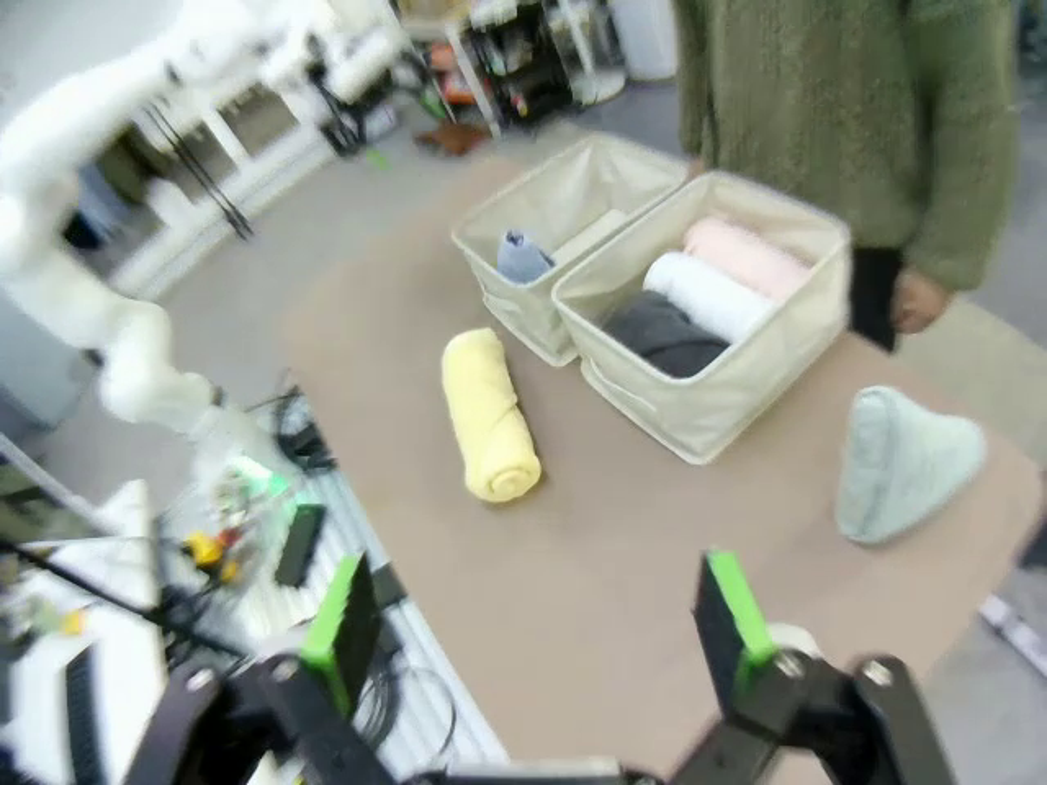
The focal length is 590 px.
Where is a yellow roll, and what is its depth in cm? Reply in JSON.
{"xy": [503, 470], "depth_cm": 62.9}
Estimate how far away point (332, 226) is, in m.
3.18
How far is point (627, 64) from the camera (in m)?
3.05
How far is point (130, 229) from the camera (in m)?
3.38
